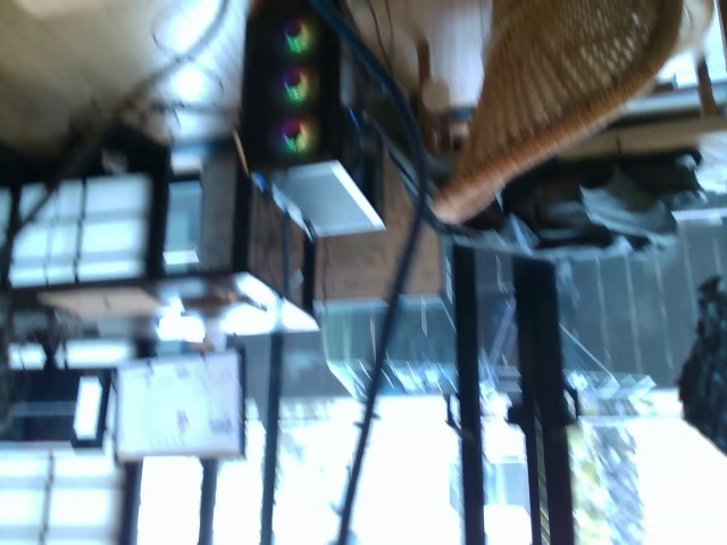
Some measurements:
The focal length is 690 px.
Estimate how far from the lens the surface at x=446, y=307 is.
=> That's 263.3 cm.
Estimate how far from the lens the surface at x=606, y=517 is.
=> That's 278.4 cm.
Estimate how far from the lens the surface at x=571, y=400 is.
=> That's 233.8 cm.
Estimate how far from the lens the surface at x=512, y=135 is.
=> That's 110.6 cm.
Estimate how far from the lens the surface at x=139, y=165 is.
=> That's 263.5 cm.
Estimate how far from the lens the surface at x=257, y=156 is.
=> That's 167.3 cm.
